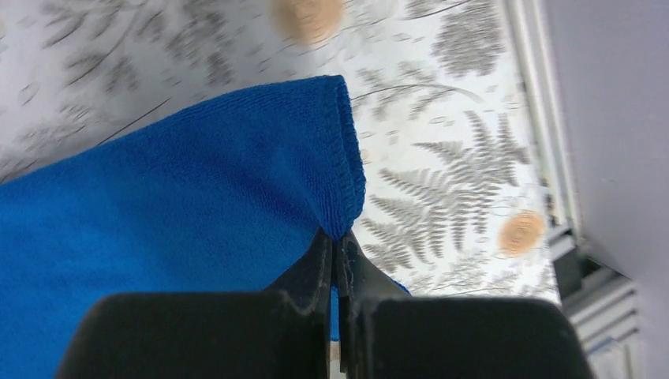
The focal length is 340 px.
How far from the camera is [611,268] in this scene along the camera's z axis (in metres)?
0.346

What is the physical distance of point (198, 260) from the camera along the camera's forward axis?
0.639ft

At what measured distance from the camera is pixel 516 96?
0.240 m

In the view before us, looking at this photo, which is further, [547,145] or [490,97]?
[547,145]

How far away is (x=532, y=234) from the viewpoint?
28.7cm

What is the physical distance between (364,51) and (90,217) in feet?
0.597

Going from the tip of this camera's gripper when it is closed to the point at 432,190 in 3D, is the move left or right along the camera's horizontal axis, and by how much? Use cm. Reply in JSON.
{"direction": "right", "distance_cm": 7.0}

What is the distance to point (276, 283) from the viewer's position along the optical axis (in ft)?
0.285

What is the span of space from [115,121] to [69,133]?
0.024m

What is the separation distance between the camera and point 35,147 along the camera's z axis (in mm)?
181

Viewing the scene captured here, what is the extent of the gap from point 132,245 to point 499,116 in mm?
252

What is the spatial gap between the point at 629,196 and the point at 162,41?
363 mm

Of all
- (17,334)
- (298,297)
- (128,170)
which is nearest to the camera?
(298,297)

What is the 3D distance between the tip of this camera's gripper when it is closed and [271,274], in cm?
5.9

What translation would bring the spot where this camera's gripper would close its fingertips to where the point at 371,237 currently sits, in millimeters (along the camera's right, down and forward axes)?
(26, 14, 100)

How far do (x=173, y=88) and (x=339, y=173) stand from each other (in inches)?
4.50

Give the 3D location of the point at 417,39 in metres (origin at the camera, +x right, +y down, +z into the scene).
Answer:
(0.049, -0.095, 0.210)

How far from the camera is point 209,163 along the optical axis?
0.570ft

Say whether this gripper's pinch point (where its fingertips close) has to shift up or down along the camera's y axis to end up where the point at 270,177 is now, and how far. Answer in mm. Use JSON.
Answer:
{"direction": "up", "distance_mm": 25}

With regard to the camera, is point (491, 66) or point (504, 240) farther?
point (504, 240)

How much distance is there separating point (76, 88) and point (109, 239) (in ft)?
0.271

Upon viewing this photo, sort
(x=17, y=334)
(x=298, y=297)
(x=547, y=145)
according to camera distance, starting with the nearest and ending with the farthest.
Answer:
(x=298, y=297) → (x=17, y=334) → (x=547, y=145)

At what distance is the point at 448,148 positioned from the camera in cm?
24.0

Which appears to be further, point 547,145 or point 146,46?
point 547,145

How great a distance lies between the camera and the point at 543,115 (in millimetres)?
256

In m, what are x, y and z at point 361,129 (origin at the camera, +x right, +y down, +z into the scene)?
(0.016, -0.041, 0.220)

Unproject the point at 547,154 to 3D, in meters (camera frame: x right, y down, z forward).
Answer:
(0.168, -0.032, 0.272)
